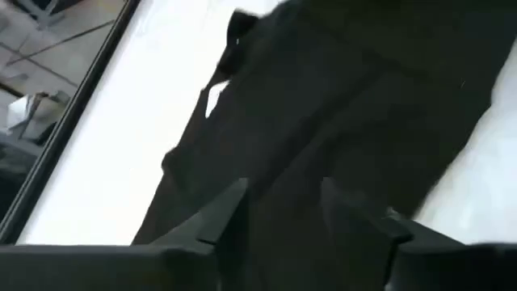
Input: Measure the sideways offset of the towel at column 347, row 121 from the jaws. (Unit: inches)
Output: About 2.3 in to the right.
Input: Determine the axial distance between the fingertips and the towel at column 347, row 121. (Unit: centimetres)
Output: Close to 10.6 cm.
